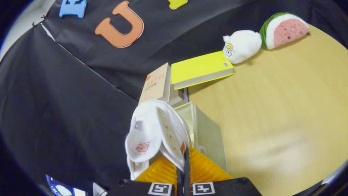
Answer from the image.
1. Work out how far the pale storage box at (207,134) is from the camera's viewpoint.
27.6 cm
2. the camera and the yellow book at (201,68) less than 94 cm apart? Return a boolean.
true
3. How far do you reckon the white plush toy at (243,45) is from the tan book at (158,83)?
41.3 cm
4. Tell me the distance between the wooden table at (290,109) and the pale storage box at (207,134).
26.6 cm
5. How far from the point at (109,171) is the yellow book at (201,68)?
96.8 cm
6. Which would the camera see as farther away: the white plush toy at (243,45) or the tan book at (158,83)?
the tan book
